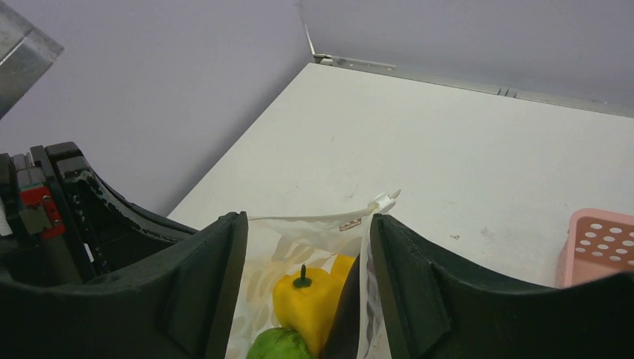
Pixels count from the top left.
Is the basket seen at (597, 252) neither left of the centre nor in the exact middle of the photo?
Yes.
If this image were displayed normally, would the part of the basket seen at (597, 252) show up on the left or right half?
Right.
